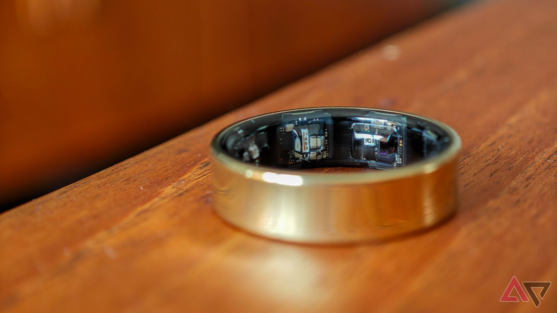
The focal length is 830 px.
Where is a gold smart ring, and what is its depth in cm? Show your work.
Pixel: (334, 197)
Edges: (212, 177), (456, 172)
Apparent size = √((456 − 212)² + (177 − 172)²) = 244 px
Real size ≈ 2.2 cm
Distance from the camera = focal length × real size / apparent size = 830 × 2.2 / 244 = 7.5 cm
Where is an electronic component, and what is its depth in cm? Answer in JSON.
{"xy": [378, 142], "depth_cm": 9.0}
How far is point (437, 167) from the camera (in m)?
0.074
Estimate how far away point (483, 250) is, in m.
0.072
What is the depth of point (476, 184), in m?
0.085
